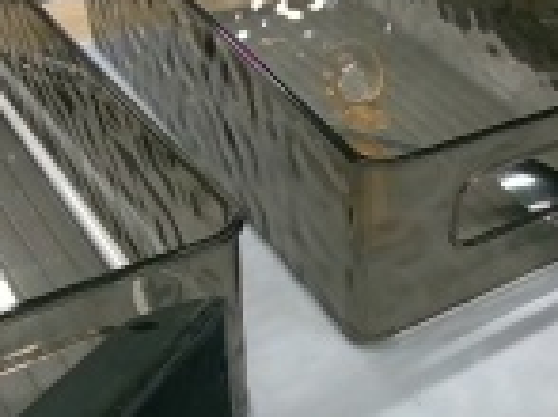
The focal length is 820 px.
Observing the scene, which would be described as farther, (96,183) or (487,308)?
(96,183)

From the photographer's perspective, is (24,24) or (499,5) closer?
(24,24)

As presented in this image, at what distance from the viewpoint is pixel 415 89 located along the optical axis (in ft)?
1.35

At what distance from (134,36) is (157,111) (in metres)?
0.03

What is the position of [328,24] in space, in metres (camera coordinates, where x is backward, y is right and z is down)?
(-0.471, 0.029, -0.101)

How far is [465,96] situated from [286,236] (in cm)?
15.4

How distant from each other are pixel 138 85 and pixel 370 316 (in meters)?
0.19

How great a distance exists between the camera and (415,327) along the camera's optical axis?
0.933 ft

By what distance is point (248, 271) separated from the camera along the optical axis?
1.025ft

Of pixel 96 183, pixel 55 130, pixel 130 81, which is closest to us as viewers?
pixel 96 183

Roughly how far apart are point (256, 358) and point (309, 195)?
0.06m

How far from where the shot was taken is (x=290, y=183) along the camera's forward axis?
283mm

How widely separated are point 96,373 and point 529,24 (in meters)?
0.33

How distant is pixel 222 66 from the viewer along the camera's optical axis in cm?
30.5

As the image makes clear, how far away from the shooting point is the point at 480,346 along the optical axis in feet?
0.91

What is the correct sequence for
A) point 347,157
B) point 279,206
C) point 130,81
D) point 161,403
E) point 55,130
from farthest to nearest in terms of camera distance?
point 130,81
point 55,130
point 279,206
point 347,157
point 161,403

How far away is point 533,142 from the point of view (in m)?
0.26

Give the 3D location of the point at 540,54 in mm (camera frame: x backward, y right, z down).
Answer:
(-368, 119, -71)

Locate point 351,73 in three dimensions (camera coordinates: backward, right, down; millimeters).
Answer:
(-424, 38, -67)

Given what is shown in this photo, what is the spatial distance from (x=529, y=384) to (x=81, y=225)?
0.17m

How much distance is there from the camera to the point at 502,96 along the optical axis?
40.0cm

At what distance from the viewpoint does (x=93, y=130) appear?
0.996 feet

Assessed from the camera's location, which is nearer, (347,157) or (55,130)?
(347,157)
